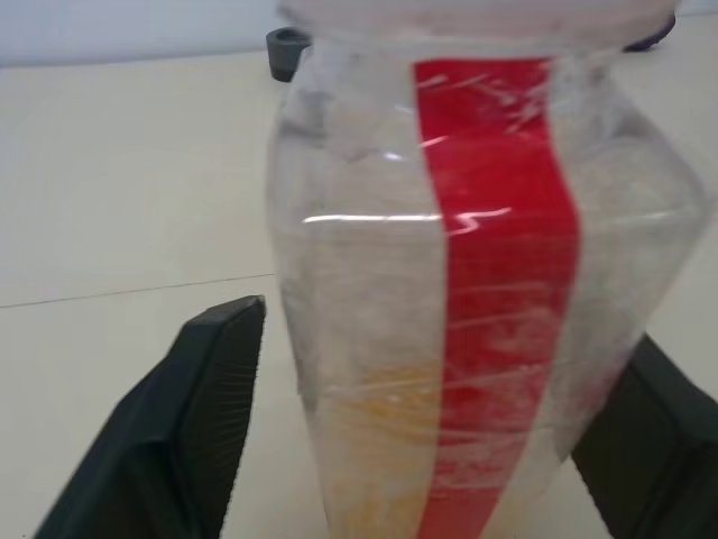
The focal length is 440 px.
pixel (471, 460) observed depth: 6.8 cm
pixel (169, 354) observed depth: 6.9 cm
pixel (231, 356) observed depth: 7.6 cm
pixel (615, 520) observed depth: 7.1 cm
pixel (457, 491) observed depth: 7.2 cm
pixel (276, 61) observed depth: 37.8 cm
